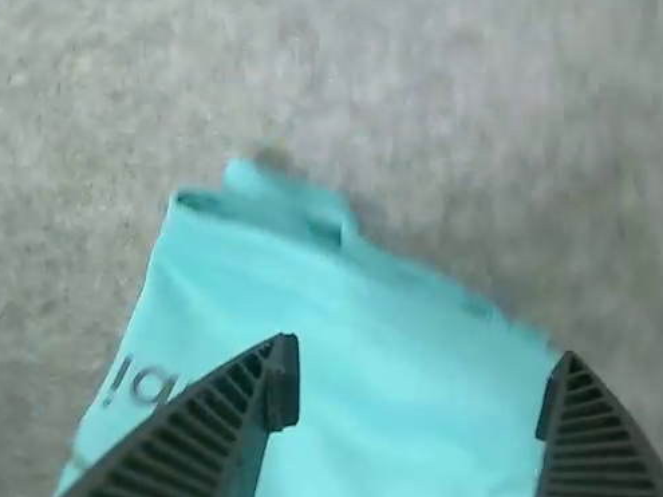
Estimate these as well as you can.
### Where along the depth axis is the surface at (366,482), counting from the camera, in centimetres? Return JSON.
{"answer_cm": 20.6}

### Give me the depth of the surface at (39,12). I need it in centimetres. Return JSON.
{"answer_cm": 25.3}

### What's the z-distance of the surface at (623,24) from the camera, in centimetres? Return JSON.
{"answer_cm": 22.1}

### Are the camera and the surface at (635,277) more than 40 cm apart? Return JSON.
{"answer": false}

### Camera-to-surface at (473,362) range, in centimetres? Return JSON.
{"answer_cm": 20.7}

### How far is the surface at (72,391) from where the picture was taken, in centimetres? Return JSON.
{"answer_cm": 22.4}

